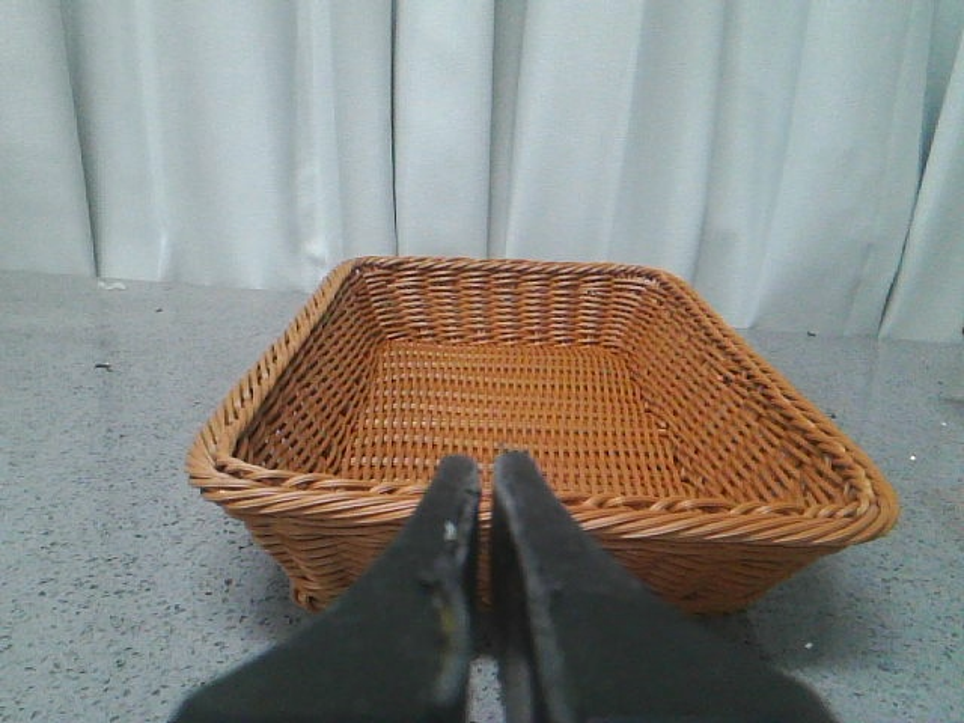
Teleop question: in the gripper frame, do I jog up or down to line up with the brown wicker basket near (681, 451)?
down
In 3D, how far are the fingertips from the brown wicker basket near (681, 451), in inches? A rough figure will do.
11 inches
